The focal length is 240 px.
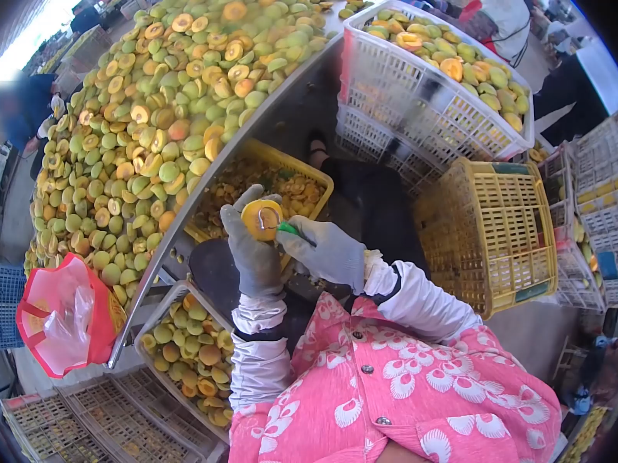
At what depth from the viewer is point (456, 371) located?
0.627 feet

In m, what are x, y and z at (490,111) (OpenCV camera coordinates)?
(0.382, -0.255, 0.341)

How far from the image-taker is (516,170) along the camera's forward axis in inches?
15.95

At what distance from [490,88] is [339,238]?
1.746 feet

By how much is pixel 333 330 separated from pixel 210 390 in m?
0.513

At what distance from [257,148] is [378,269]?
57.7 cm

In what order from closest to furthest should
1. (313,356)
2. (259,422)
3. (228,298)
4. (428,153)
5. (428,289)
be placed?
1. (259,422)
2. (428,289)
3. (313,356)
4. (228,298)
5. (428,153)

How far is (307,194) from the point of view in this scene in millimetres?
688

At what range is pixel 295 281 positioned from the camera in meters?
0.871

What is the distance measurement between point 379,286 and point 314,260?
9.0cm

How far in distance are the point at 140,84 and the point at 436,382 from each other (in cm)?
95.2

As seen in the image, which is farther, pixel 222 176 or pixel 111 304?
pixel 222 176

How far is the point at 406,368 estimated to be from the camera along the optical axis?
0.729 feet

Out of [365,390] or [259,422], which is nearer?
[365,390]

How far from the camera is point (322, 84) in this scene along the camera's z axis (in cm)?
99.7

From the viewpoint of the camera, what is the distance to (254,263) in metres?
0.293

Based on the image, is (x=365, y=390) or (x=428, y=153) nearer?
(x=365, y=390)

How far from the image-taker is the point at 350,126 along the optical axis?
0.783 metres

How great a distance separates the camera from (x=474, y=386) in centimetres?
15.6

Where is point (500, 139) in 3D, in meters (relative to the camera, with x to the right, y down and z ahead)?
(0.436, -0.215, 0.379)

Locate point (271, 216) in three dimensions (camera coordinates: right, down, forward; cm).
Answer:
(-5.2, -2.0, 32.4)

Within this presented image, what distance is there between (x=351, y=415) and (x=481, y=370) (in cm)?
15.6

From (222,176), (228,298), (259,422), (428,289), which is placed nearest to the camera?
(259,422)
